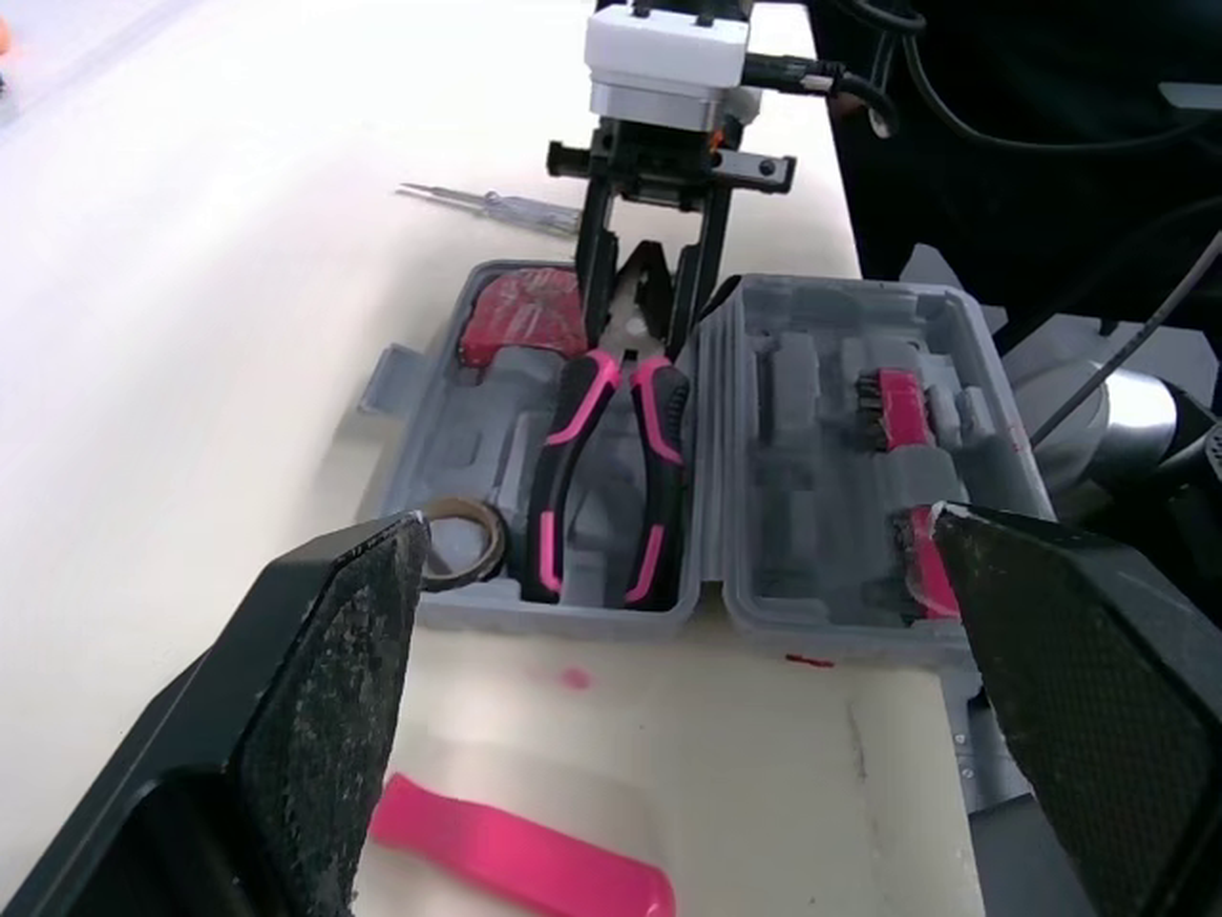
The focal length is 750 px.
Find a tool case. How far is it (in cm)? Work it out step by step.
Pixel: (795, 505)
Edge pixels: (401, 445), (1041, 482)
Apparent size = sqrt((1041 - 401)^2 + (482 - 445)^2) = 641 px
True size: about 24.5 cm
Depth = focal length * true size / apparent size = 750 * 24.5 / 641 = 28.7 cm
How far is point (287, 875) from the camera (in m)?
0.061
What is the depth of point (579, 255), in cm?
28.7
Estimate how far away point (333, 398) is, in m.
0.336
